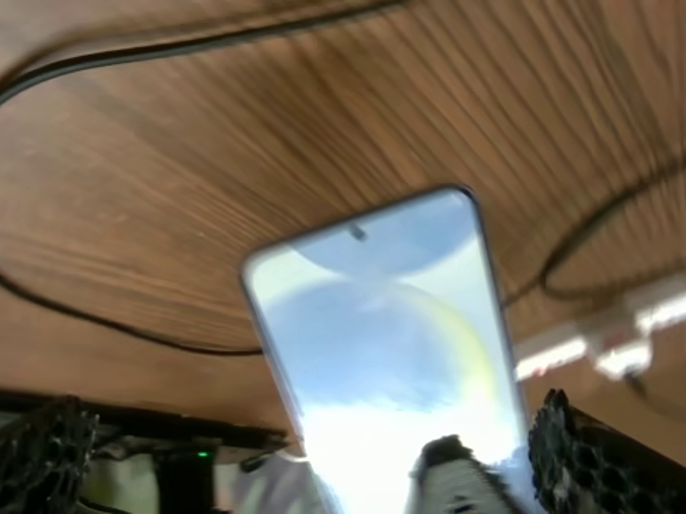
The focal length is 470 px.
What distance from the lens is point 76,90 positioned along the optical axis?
0.173 metres

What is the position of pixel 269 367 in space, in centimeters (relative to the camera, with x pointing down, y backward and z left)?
(10.4, -43.5, 7.0)

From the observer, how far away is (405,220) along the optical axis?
0.138 metres

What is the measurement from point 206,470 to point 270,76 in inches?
17.49

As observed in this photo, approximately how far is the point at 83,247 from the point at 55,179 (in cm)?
5.2

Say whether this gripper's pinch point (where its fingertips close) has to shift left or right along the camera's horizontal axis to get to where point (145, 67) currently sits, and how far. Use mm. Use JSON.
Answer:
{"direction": "left", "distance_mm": 69}

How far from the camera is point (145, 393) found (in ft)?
1.400

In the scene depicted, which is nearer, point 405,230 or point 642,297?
point 405,230

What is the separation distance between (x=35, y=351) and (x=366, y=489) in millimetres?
285

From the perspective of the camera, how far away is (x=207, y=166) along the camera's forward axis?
21.8cm

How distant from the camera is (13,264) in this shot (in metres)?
0.245

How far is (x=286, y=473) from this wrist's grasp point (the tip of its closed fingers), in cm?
109.8

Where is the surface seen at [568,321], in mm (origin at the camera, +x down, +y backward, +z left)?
(66, -485, -229)

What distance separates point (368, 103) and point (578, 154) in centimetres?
13.7

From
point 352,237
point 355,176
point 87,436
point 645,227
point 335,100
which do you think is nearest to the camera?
point 87,436

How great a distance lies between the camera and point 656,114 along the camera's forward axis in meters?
0.255

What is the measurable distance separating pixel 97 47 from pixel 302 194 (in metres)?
0.117

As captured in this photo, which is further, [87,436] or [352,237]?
[352,237]

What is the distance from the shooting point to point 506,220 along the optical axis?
310 millimetres

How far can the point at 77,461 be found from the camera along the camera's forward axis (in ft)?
0.292

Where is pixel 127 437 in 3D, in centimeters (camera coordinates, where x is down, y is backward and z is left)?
(17.6, -43.9, 20.9)

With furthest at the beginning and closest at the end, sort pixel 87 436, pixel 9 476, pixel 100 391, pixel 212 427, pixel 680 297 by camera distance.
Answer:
pixel 212 427 → pixel 680 297 → pixel 100 391 → pixel 87 436 → pixel 9 476

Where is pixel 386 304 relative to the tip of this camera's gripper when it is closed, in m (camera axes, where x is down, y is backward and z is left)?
(-0.019, -0.049, -0.019)

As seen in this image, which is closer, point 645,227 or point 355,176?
point 355,176

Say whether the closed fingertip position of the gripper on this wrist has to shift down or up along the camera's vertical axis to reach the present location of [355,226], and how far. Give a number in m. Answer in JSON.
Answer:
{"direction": "up", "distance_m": 0.043}

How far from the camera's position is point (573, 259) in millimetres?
376

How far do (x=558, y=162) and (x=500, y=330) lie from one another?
159 mm
